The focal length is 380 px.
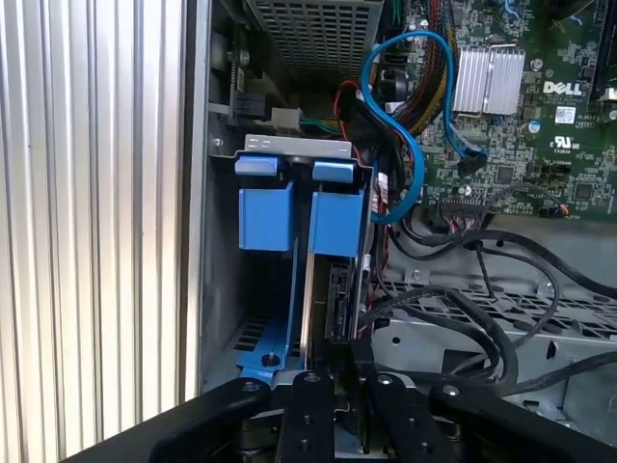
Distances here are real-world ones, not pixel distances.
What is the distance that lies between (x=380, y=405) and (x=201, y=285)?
0.305 feet

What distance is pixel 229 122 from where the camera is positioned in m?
0.171

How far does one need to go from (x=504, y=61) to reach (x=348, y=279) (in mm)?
205

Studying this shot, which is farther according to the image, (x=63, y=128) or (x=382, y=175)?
(x=63, y=128)

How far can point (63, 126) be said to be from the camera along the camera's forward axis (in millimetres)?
325

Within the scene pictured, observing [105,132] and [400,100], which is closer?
[400,100]

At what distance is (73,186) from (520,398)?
1.234 feet

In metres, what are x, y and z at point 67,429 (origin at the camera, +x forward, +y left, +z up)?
(0.373, 0.239, -0.192)

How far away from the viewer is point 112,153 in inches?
12.82

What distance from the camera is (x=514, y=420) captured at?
0.289ft

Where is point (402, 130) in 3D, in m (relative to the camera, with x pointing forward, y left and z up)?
(0.189, -0.046, 0.052)

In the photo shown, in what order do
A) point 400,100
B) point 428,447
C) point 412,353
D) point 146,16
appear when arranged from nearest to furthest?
point 428,447
point 412,353
point 400,100
point 146,16

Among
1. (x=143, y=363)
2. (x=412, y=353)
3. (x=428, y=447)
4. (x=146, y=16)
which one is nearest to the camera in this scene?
(x=428, y=447)

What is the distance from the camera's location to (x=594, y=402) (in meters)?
0.195

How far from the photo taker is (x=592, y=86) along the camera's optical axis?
26.4 centimetres

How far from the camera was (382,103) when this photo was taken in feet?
0.843

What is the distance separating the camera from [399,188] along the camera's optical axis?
0.758 ft

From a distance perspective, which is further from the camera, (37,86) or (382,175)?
(37,86)

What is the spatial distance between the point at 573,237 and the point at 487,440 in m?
0.264

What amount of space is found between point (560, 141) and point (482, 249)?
0.096m

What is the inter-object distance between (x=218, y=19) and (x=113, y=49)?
209 millimetres

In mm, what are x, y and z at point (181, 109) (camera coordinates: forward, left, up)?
(316, 106, 105)

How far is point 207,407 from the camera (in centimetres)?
9.5
